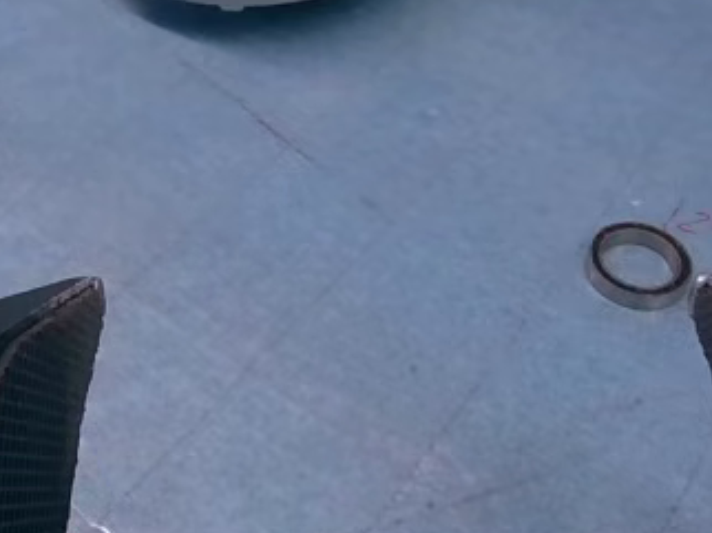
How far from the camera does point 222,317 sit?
0.613 ft

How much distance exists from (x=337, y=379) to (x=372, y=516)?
0.096 feet

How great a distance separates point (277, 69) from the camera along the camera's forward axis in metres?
0.241

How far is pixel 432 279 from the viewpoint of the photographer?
19.5 centimetres

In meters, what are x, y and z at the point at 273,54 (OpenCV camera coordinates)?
(-0.024, -0.061, 0.246)

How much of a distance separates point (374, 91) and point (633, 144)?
0.223 feet

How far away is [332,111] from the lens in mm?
230

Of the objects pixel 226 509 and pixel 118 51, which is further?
pixel 118 51

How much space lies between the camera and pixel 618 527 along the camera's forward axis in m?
0.159

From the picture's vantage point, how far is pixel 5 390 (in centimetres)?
7.4

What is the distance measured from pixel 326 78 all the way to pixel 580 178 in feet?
0.241

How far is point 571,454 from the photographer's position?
0.168m

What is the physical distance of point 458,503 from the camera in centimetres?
16.2

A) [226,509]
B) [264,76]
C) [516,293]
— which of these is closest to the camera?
[226,509]

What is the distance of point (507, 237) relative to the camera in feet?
0.666

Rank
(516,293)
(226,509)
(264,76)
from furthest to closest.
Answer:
(264,76)
(516,293)
(226,509)

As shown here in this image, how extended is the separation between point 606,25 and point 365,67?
74 millimetres

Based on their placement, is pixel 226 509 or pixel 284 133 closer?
pixel 226 509

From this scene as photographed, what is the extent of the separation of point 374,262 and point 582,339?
0.155 feet

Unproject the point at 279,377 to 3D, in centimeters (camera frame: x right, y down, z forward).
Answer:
(-1.5, 2.2, 17.8)

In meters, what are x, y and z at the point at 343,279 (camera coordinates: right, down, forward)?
(-0.003, 0.003, 0.194)

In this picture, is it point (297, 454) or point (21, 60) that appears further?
point (21, 60)
